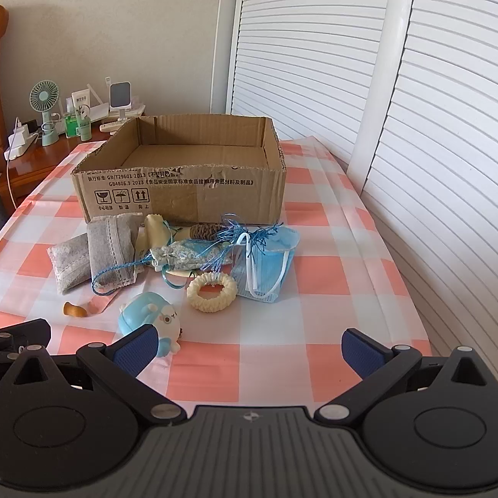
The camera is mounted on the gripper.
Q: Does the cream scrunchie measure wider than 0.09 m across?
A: no
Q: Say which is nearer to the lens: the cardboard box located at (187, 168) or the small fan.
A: cardboard box
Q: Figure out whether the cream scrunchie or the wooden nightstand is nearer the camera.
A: cream scrunchie
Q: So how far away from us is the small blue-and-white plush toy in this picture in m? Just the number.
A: 0.20
